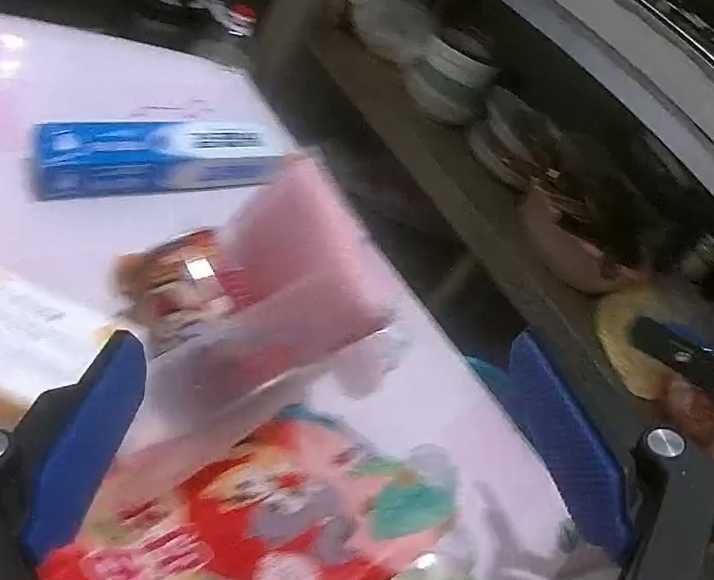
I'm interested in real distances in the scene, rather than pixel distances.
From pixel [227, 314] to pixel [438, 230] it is 1172 mm.
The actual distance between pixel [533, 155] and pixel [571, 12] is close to 291 mm.
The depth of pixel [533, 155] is 849 mm.
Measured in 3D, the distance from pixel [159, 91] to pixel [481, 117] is 713 mm.
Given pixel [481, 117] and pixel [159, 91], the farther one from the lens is pixel [481, 117].
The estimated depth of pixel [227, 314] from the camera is 259 mm.
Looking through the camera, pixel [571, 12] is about 588 mm away.
